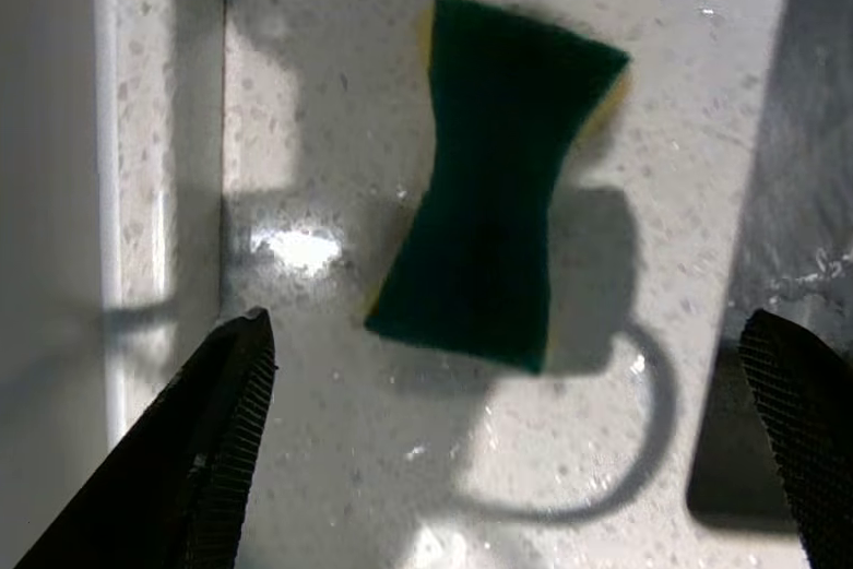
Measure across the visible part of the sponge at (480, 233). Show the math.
Actual span ≈ 9.6 cm
Endpoints: (451, 351), (534, 20)
Apparent span = √((534 - 451)² + (351 - 20)²) = 341 px
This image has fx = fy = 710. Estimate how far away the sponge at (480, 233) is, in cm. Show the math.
Distance = focal length · actual span / apparent span = 710 · 9.6 / 341 = 20.0 cm
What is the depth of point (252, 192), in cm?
20.2
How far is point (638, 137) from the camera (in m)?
0.21
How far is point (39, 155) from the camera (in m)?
0.14
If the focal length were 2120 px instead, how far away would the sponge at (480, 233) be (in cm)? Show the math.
Distance = focal length · actual span / apparent span = 2120 · 9.6 / 341 = 59.7 cm
